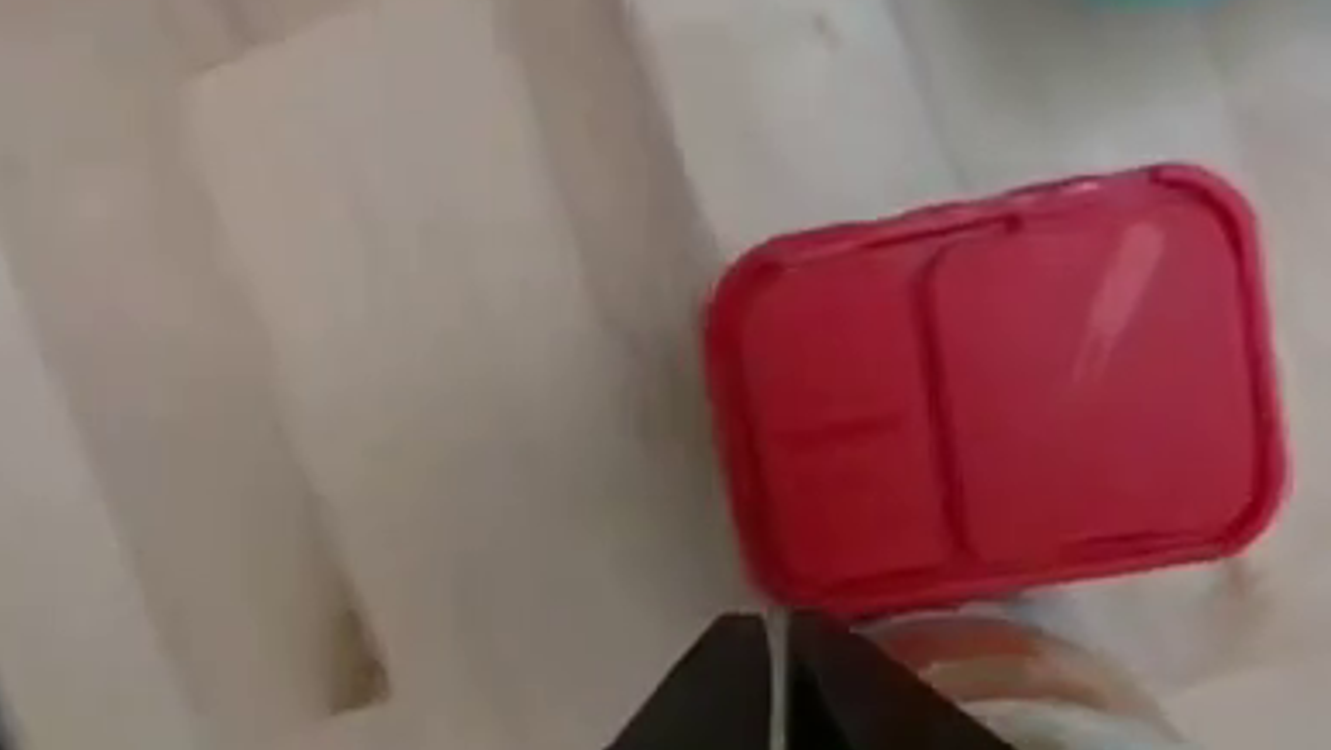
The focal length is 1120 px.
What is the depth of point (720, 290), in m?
0.136
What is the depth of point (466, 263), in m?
0.219
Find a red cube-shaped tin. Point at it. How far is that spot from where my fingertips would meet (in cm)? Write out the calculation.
Where the fingertips would meet: pixel (773, 649), depth ≈ 10.9 cm
Red cube-shaped tin: pixel (988, 366), depth ≈ 12.9 cm
Ahead = object depth - fingertip depth = 12.9 - 10.9 = 2.0 cm
Right of the fingertips ≈ 2.7 cm
Down from the fingertips ≈ -2.9 cm
Total distance = sqrt(ahead^2 + right^2 + down^2) = sqrt(2.0^2 + 2.7^2 + (-2.9)^2) = 4.4 cm
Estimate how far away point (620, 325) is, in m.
0.217
